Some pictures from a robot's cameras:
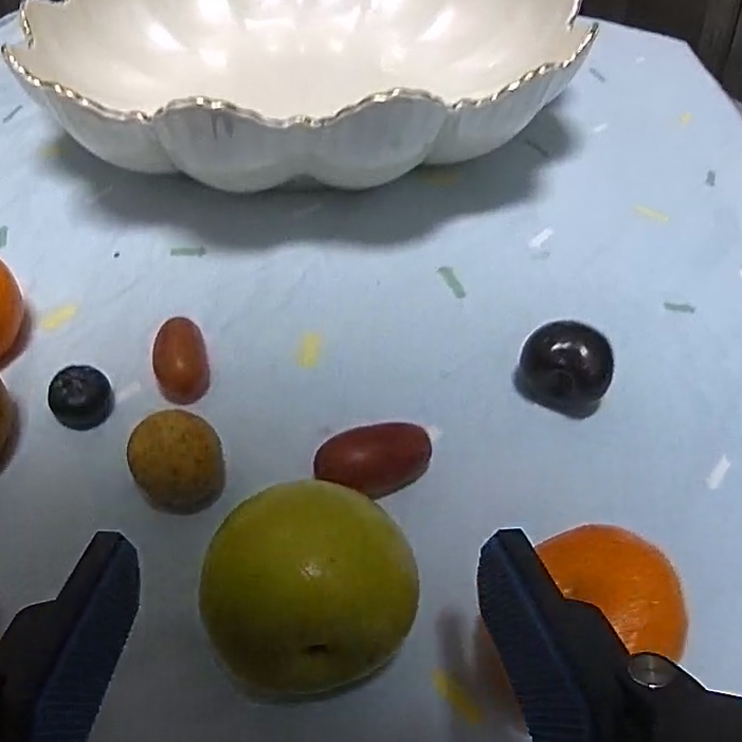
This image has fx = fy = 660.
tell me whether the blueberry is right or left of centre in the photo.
Left
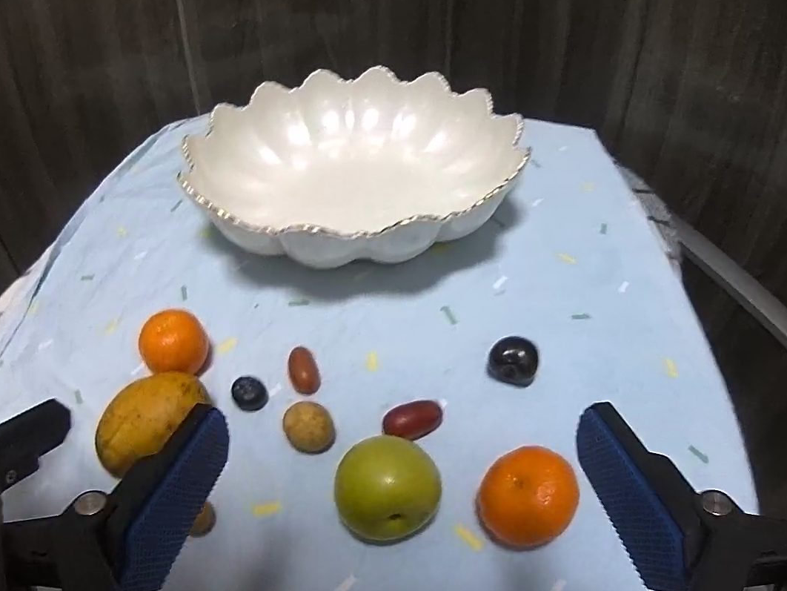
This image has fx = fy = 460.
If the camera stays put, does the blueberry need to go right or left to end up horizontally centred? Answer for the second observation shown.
Left
